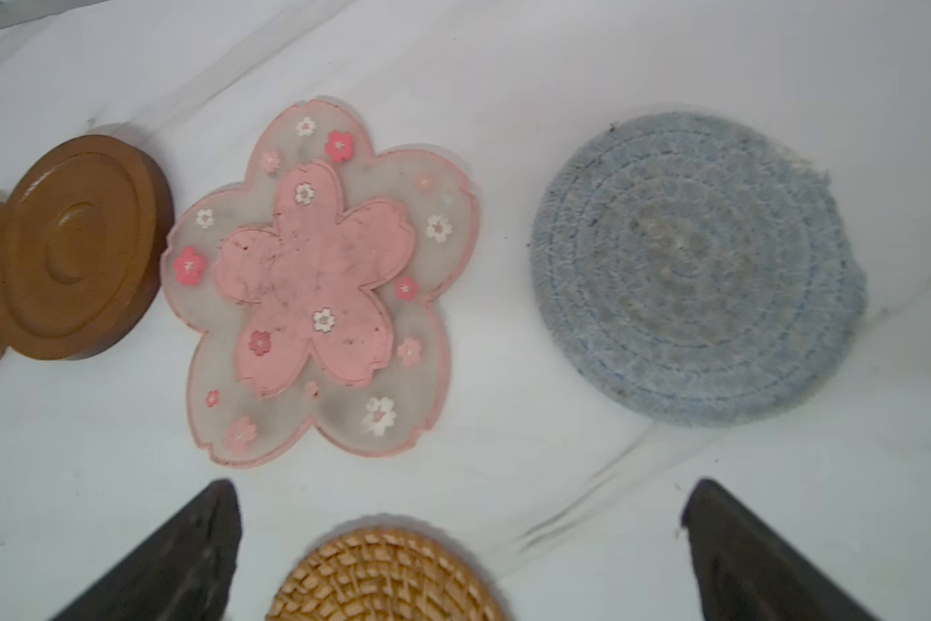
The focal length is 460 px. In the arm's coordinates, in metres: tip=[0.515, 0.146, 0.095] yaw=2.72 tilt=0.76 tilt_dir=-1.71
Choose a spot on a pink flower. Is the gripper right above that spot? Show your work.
Pink flower: pixel (187, 264)
Where the gripper would land: (507, 448)
Error right in the image ≈ -0.153 m
Error up in the image ≈ 0.074 m
Image right, in the arm's axes = (cos(yaw), sin(yaw)) = (cos(2.72), sin(2.72)) = (-0.912, 0.409)
Image up, in the arm's axes = (-sin(yaw), cos(yaw)) = (-0.409, -0.912)
Move = error right * image right + error up * image up = -0.153 * (-0.912, 0.409) + 0.074 * (-0.409, -0.912) = (0.109, -0.130) m
New position = tip + move = (0.515, 0.146) + (0.109, -0.130) = (0.624, 0.016) m
Distance to move = sqrt(0.109^2 + (-0.130)^2) = 0.170 m
Lined up (within 0.02 m)? 0.170 >= 0.02, so no
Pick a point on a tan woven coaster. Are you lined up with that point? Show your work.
Tan woven coaster: pixel (382, 606)
Where the gripper would land: (507, 448)
Error right in the image ≈ -0.047 m
Error up in the image ≈ -0.051 m
Image right, in the arm's axes = (cos(yaw), sin(yaw)) = (cos(2.72), sin(2.72)) = (-0.912, 0.409)
Image up, in the arm's axes = (-sin(yaw), cos(yaw)) = (-0.409, -0.912)
Move = error right * image right + error up * image up = -0.047 * (-0.912, 0.409) + (-0.051) * (-0.409, -0.912) = (0.064, 0.027) m
New position = tip + move = (0.515, 0.146) + (0.064, 0.027) = (0.579, 0.173) m
Distance to move = sqrt(0.064^2 + 0.027^2) = 0.069 m
Lined up (within 0.02 m)? 0.069 >= 0.02, so no
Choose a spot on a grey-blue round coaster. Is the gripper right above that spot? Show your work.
Grey-blue round coaster: pixel (699, 278)
Where the gripper would land: (507, 448)
Error right in the image ≈ 0.070 m
Error up in the image ≈ 0.054 m
Image right, in the arm's axes = (cos(yaw), sin(yaw)) = (cos(2.72), sin(2.72)) = (-0.912, 0.409)
Image up, in the arm's axes = (-sin(yaw), cos(yaw)) = (-0.409, -0.912)
Move = error right * image right + error up * image up = 0.070 * (-0.912, 0.409) + 0.054 * (-0.409, -0.912) = (-0.086, -0.021) m
New position = tip + move = (0.515, 0.146) + (-0.086, -0.021) = (0.429, 0.125) m
Distance to move = sqrt((-0.086)^2 + (-0.021)^2) = 0.089 m
Lined up (within 0.02 m)? 0.089 >= 0.02, so no
